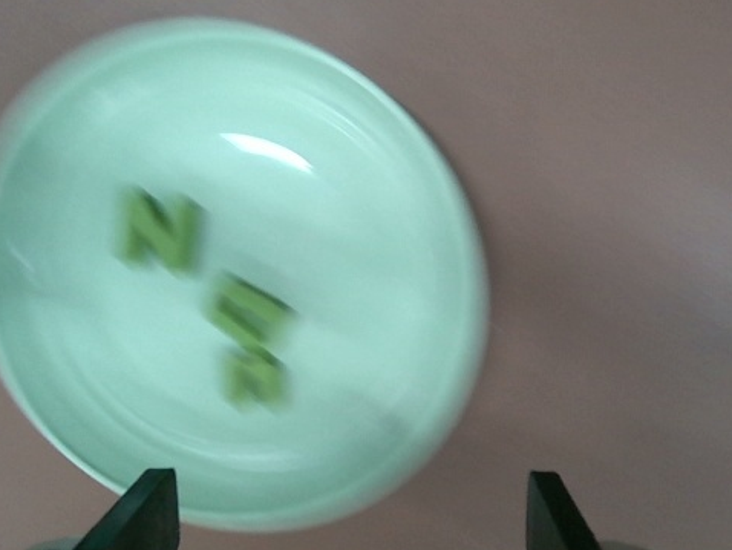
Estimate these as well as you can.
The green plate at column 225, row 256 lies roughly 12.3 cm from the fingertips.
